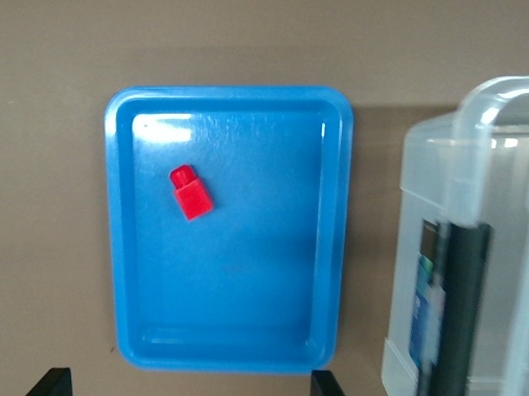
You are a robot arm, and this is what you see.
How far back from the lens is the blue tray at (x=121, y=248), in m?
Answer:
Approximately 0.47 meters.
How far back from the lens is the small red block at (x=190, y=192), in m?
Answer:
Approximately 0.45 meters.
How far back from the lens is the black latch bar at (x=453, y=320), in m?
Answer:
Approximately 0.32 meters.
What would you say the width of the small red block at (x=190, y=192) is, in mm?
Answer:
Approximately 35 millimeters.
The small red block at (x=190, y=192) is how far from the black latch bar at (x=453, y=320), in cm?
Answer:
Approximately 28 centimeters.
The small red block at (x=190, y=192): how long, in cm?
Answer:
Approximately 6 centimeters.
